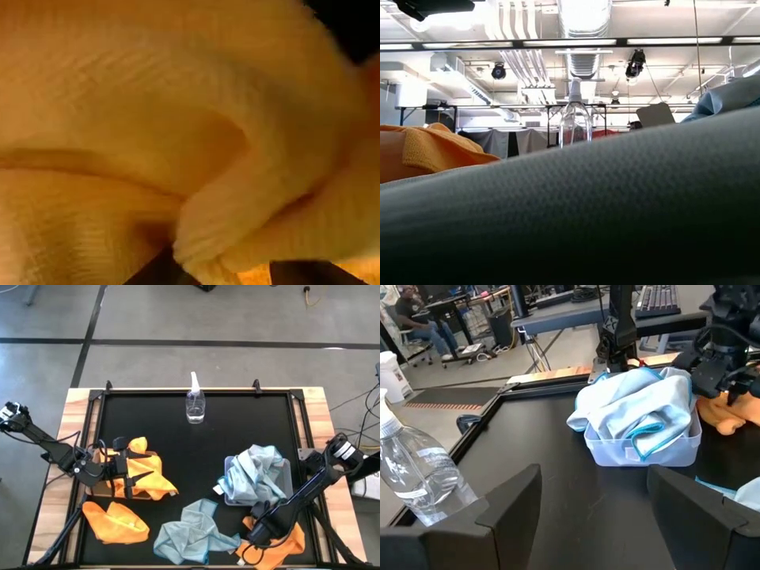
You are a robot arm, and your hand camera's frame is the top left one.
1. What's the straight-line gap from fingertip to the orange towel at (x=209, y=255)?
2.7 cm
